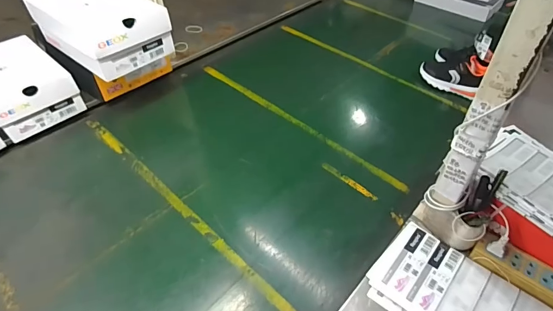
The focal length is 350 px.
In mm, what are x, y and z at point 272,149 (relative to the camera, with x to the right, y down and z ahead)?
(-6, -15, 823)

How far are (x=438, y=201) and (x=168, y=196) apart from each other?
0.506m

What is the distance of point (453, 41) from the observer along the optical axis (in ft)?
4.426

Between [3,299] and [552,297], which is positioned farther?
[3,299]

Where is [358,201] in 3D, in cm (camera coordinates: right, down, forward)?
(16.9, 9.4, 70.4)

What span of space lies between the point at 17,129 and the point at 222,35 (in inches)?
23.91

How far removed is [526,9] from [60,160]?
0.867m

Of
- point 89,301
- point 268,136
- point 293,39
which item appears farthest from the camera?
point 293,39

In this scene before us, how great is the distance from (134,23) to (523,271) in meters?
0.859

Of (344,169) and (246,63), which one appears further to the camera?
(246,63)

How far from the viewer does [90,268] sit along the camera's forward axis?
0.619m

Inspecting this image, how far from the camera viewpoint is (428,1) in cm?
136.2

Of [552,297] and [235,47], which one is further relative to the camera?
[235,47]

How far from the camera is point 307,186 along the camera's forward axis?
2.467 feet

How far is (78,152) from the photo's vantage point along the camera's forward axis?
0.810 m

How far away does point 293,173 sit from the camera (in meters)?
0.778

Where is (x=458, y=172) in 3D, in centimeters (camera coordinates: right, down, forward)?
(27.7, 2.5, 50.8)

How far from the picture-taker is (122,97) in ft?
3.095

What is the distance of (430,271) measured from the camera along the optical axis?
54.6cm

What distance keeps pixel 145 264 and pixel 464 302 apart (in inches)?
20.24

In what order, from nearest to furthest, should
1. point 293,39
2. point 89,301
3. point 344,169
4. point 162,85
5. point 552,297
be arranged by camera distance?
point 552,297, point 89,301, point 344,169, point 162,85, point 293,39

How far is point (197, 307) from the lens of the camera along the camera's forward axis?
0.563 meters

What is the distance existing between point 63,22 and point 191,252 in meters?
0.572
